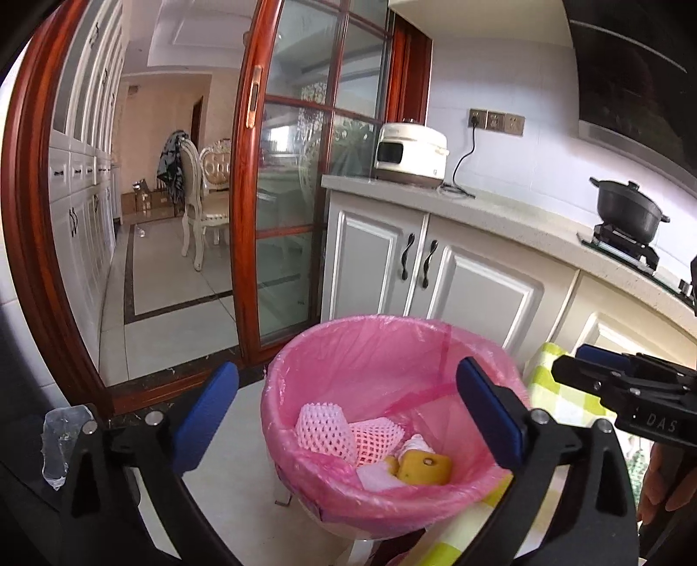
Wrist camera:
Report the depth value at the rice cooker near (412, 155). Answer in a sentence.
The camera sees the rice cooker near (412, 155) at a depth of 81.4 cm.

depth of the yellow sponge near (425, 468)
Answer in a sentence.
The estimated depth of the yellow sponge near (425, 468) from the camera is 27.1 cm.

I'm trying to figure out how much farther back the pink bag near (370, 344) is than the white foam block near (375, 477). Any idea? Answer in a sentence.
Subtracting the depth of the white foam block near (375, 477) from that of the pink bag near (370, 344) gives 9.0 cm.

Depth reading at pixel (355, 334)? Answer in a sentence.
The range from the camera to pixel (355, 334) is 32.5 cm.

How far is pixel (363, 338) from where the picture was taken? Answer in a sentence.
From the viewpoint of this photo, pixel (363, 338) is 33.3 cm away.

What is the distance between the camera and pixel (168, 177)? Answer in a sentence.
The camera sees pixel (168, 177) at a depth of 158.7 cm.

